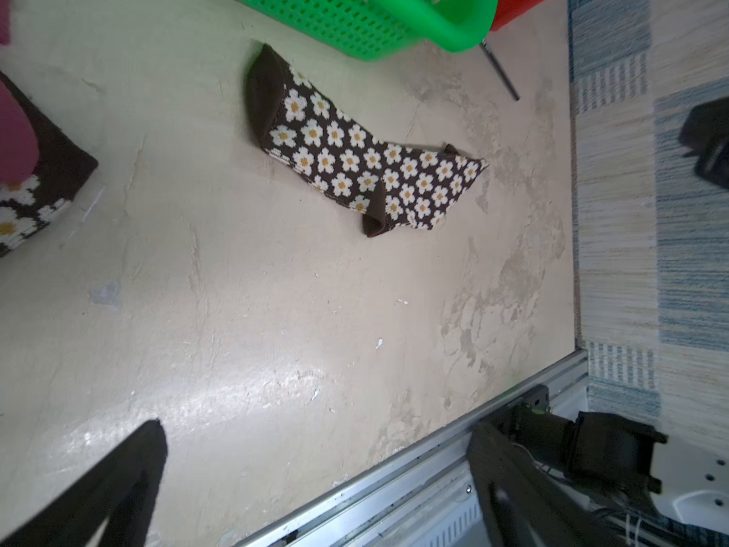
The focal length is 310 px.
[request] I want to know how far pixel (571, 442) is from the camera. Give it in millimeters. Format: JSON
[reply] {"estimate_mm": 402}
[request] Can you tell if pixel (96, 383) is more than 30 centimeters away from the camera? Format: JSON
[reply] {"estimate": false}
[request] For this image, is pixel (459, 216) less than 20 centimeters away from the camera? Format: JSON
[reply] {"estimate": false}
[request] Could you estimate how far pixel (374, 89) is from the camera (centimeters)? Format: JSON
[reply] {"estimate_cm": 29.0}
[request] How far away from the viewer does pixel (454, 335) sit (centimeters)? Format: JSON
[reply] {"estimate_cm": 37.9}
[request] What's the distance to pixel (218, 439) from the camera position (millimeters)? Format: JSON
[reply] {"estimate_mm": 202}
